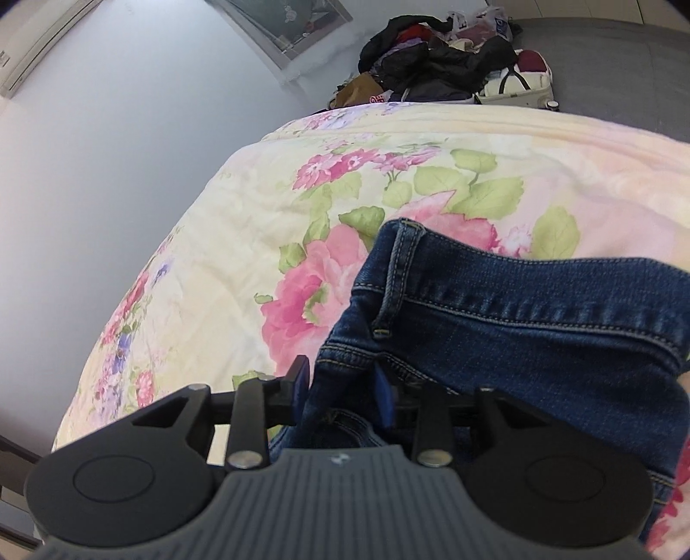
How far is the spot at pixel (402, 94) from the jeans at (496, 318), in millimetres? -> 1733
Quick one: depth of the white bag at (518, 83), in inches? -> 43.4
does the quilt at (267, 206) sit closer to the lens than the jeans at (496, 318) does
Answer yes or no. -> No
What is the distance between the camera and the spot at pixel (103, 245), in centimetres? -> 152.2
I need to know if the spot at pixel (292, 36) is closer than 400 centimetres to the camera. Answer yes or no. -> Yes
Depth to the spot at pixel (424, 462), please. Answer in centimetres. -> 5.7
